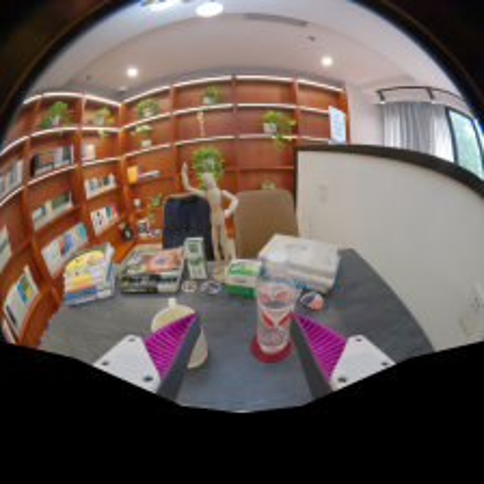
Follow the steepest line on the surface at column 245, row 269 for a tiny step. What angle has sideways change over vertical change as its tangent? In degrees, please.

87 degrees

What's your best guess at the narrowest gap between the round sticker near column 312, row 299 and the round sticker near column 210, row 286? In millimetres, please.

236 mm

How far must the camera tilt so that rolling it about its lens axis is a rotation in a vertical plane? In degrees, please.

27 degrees

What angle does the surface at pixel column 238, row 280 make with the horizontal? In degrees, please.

86 degrees

